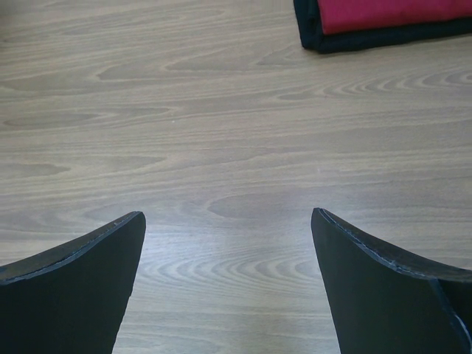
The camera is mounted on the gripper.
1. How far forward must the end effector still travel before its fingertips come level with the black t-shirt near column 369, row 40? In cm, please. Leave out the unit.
28.4
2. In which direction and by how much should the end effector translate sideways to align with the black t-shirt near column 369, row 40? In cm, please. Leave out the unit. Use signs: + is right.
+17.2
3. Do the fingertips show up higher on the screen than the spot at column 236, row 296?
yes
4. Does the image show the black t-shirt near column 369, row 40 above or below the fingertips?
above
